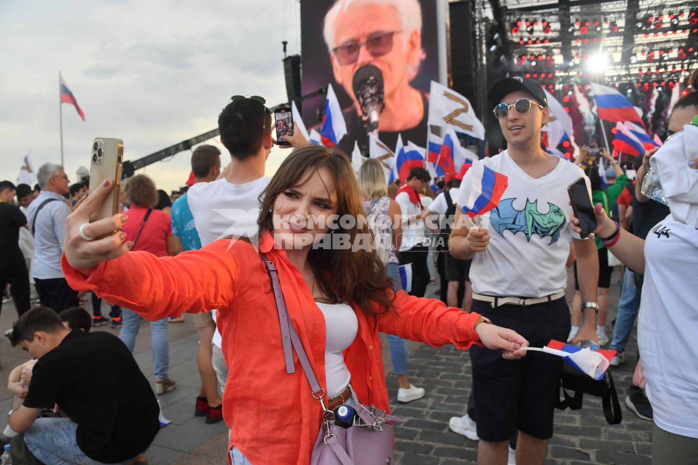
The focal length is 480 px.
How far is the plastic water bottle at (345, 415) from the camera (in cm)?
165.1
